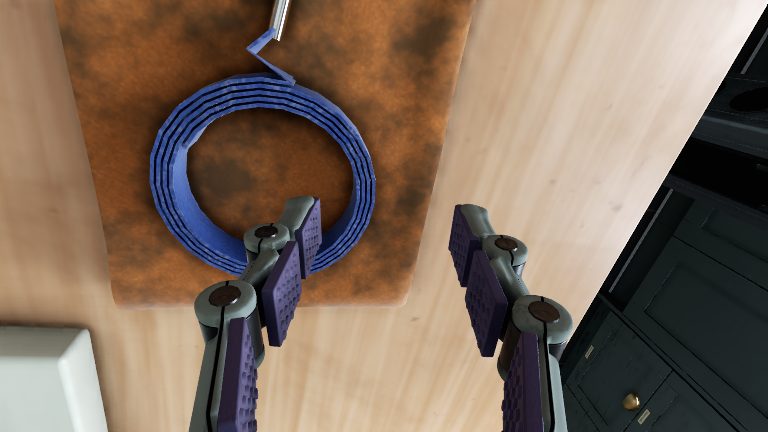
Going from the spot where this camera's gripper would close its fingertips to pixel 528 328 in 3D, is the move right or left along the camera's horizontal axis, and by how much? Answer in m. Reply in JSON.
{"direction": "right", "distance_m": 0.035}

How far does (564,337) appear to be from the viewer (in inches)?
3.44

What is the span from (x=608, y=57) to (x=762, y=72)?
154.0cm

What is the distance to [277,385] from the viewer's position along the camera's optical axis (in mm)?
299

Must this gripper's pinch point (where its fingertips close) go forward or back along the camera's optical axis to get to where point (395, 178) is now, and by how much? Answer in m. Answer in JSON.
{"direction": "forward", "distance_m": 0.068}

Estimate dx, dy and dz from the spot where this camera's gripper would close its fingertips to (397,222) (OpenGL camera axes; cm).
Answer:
(0.8, 0.7, -8.0)

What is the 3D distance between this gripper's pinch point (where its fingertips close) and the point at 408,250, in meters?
0.089

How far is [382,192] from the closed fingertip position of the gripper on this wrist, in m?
0.076

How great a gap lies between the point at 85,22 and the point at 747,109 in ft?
2.433

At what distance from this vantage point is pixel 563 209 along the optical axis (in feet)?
0.861

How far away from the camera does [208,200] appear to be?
0.645ft

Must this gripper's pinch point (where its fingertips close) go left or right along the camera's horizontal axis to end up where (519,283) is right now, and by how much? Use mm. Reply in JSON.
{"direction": "right", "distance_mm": 40}

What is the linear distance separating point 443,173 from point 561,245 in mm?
121

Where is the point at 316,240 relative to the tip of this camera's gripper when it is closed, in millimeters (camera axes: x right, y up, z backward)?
(-28, 1, -6)

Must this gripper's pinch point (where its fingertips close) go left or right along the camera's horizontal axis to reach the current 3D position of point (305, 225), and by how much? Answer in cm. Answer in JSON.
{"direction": "left", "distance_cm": 2.9}

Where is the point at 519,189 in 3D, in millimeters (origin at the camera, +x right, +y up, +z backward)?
(95, 19, -248)

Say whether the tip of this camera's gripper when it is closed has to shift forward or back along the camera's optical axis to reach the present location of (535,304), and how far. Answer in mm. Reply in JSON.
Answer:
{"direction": "back", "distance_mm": 45}

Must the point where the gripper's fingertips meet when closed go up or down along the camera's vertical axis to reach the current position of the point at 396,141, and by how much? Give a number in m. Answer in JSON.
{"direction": "up", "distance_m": 0.052}

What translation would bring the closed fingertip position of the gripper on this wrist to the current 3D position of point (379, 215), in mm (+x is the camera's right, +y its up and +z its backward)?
(-3, 11, -78)

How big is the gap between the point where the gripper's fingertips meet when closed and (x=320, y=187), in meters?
0.078
